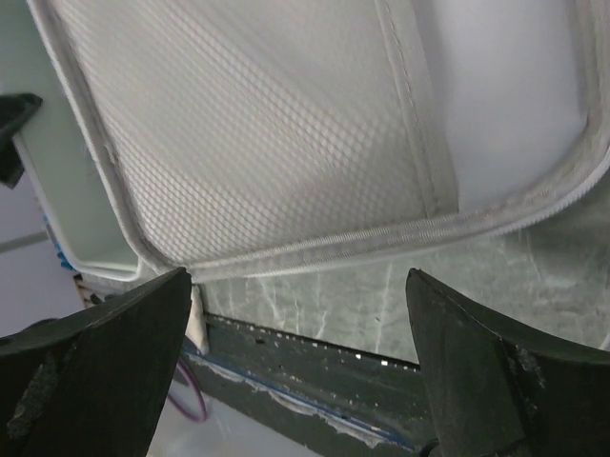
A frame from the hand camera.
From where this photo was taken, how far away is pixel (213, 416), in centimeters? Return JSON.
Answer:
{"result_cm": 47.2}
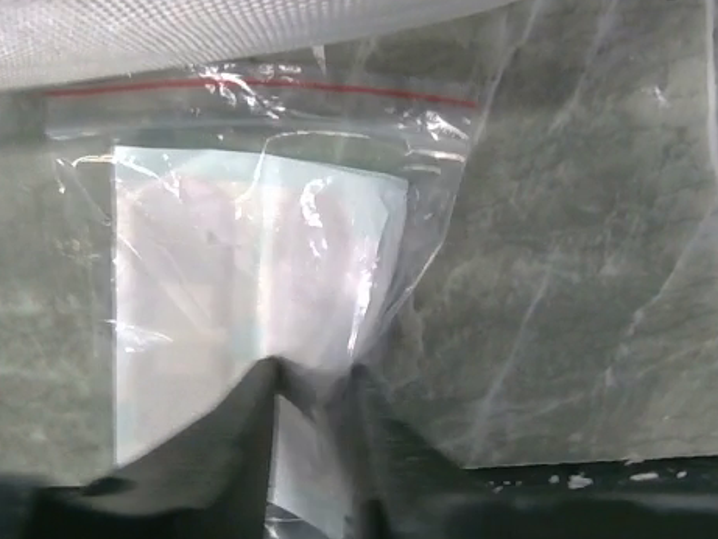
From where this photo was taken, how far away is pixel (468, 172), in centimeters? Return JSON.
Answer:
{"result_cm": 13.8}
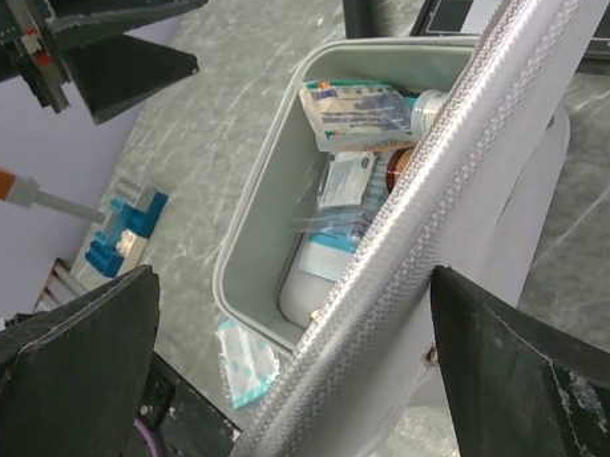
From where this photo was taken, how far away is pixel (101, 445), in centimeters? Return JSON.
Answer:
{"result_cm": 11.0}
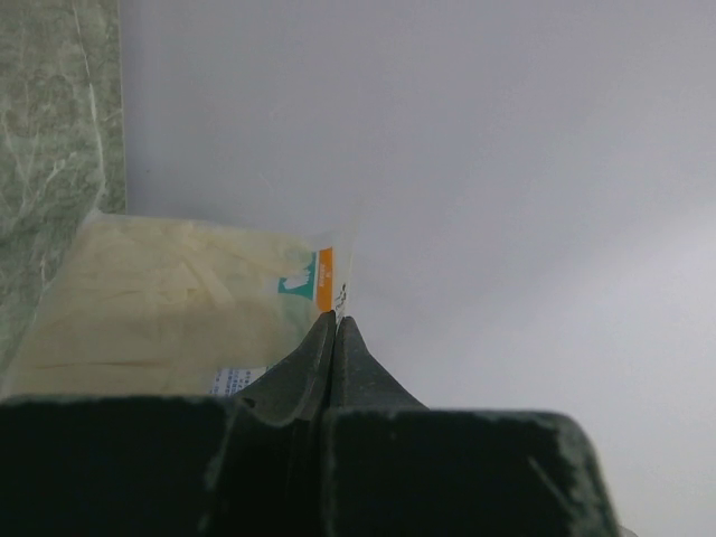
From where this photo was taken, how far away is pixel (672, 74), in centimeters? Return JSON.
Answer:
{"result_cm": 37.5}
